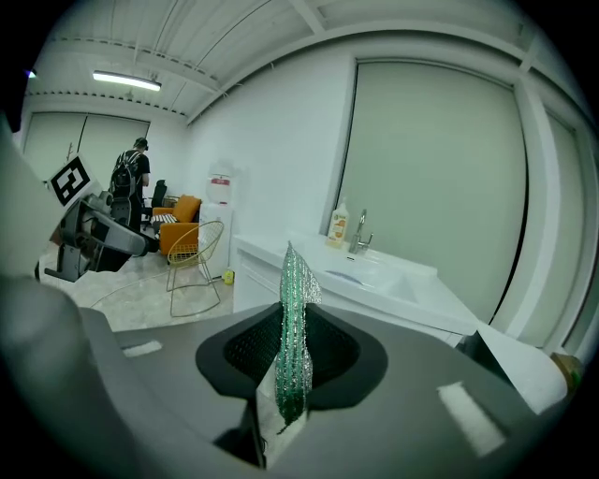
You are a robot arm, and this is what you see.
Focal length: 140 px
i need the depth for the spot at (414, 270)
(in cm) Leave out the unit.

64.2

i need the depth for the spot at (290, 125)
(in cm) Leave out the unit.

100.3

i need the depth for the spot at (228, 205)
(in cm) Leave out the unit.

144.5

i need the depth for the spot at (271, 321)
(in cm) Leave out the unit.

8.6

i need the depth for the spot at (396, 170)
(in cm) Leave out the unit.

75.8

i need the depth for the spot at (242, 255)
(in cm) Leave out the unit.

65.0

